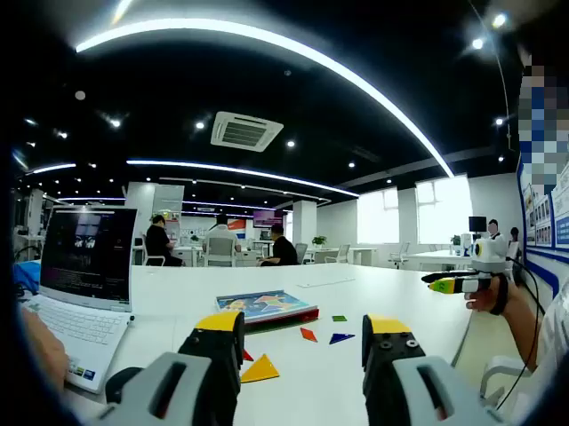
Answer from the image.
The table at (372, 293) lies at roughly 0.49 m from the camera.
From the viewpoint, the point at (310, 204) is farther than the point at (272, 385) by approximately 4.57 m.
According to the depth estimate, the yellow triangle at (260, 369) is 0.18 m from the camera.
